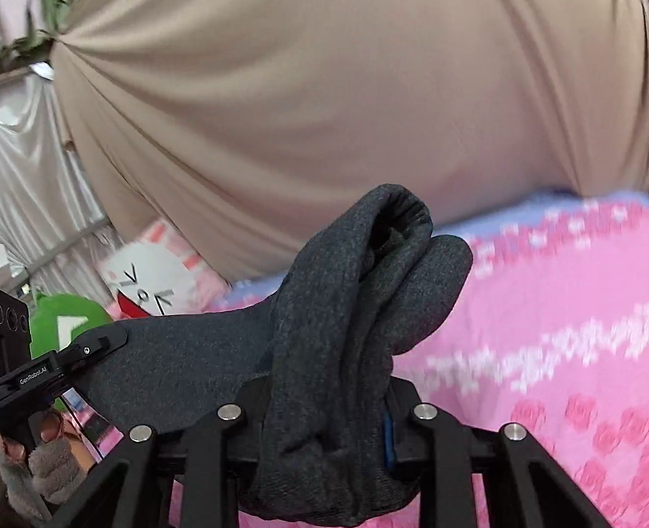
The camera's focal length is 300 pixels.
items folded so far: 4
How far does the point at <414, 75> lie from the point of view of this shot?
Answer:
0.42m
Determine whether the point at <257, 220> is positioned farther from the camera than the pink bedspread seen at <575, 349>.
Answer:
yes
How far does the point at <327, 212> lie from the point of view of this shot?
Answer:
0.64m
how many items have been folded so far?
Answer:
4 items
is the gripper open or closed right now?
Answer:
closed on something
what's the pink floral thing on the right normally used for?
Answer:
covering a bed
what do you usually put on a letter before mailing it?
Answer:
a postage stamp
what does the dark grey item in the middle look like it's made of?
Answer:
It looks like a soft knitted or woven fabric.
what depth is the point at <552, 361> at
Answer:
0.25m
